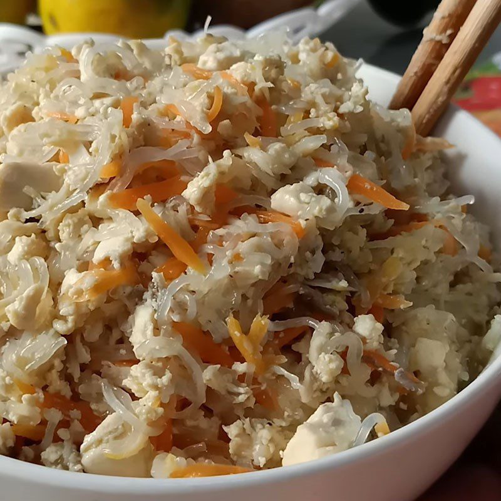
Please, the length of the crumbled tofu @ <324, 433> (millimeters)?
It's about 26 mm long.
The shredded carrot @ <149, 190> — how wide is it in reality (millimeters)?
6 mm or so.
Where along the depth axis is the shredded carrot @ <149, 190>, counting from the camera (millimeters)?
About 311 mm from the camera.
